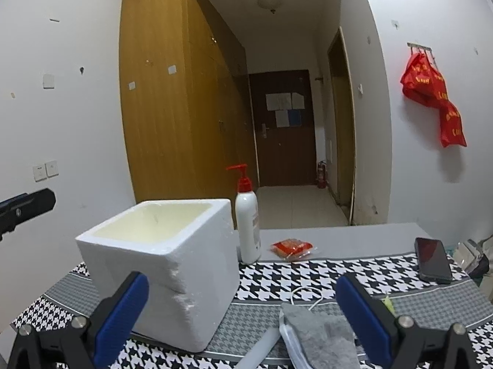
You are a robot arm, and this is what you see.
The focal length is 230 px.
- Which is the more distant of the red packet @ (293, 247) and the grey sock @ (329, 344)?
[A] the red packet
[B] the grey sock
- A
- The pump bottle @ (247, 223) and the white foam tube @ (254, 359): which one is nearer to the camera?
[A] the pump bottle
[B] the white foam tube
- B
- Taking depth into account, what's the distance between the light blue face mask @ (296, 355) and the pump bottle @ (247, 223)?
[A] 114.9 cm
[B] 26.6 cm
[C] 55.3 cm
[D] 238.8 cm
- B
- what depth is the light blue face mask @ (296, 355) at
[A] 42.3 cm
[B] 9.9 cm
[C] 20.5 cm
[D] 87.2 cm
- C
